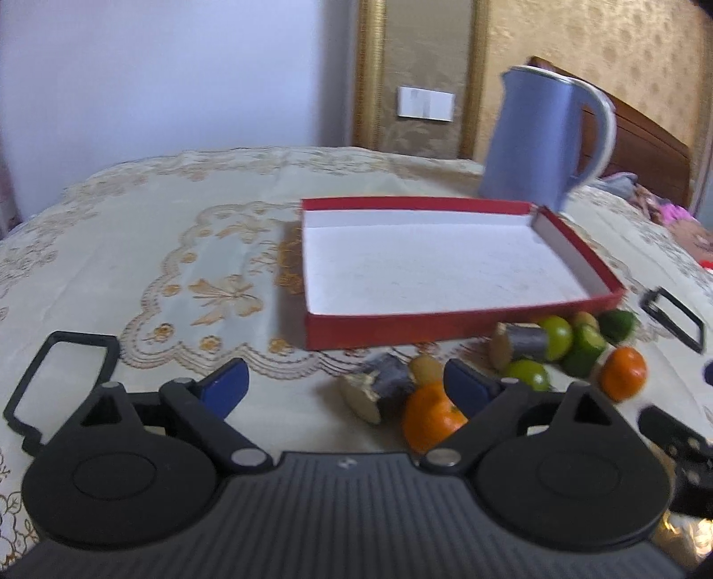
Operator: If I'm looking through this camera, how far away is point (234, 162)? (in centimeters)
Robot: 57.8 cm, roughly.
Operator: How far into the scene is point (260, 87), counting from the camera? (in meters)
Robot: 0.814 m from the camera.
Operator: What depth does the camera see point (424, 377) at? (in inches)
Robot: The camera is 7.3 in from point (424, 377).
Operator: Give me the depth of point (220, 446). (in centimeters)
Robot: 6.5 cm or so.
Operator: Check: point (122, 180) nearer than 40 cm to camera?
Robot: No
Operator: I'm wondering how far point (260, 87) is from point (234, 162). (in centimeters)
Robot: approx 40.8 cm
